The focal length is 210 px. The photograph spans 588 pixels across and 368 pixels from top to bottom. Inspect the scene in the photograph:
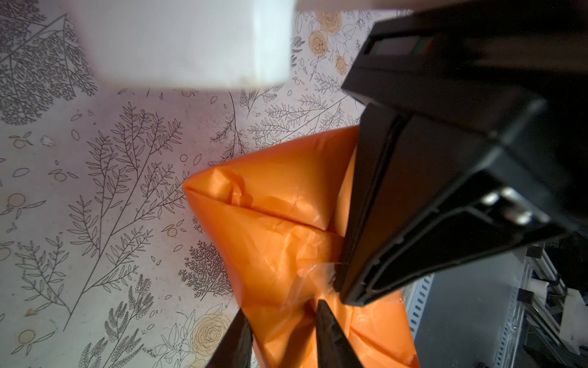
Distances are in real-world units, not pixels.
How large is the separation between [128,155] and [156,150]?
0.065 feet

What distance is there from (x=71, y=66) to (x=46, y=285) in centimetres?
14.5

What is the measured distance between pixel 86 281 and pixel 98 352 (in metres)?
0.052

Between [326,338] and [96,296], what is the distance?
0.584 feet

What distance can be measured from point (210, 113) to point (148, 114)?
0.048 meters

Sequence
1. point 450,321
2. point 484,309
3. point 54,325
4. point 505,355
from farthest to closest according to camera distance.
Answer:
1. point 505,355
2. point 484,309
3. point 450,321
4. point 54,325

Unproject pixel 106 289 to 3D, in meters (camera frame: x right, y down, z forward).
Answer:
(-0.137, 0.069, 0.156)

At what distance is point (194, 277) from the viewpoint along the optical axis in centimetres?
18.3

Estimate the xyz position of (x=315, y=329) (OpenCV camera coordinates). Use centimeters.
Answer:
(1.2, 5.4, 8.5)

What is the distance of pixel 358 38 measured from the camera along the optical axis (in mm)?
272

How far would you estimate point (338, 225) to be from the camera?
0.090 metres

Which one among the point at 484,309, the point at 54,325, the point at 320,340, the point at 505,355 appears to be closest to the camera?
the point at 320,340

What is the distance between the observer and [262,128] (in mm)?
211

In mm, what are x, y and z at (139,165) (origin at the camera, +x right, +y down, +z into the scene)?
(-118, -19, 164)

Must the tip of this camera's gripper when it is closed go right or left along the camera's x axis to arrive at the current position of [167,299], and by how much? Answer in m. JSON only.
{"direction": "left", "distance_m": 0.101}

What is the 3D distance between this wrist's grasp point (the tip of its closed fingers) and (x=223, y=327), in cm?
13.5

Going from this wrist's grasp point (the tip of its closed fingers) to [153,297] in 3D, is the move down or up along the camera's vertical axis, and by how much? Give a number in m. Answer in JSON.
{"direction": "down", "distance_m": 0.031}

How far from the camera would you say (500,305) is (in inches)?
20.21

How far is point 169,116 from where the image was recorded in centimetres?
17.4

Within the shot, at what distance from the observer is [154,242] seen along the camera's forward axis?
6.66 inches

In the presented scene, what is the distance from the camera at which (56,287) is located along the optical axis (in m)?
0.143

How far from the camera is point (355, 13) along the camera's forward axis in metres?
0.270

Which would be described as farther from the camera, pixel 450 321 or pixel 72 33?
pixel 450 321

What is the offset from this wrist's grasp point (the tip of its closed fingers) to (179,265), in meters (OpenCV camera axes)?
(-0.092, 0.009, 0.082)

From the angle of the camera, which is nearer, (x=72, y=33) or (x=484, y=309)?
(x=72, y=33)

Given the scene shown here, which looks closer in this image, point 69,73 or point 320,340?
point 320,340

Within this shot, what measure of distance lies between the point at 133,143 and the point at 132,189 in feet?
0.112
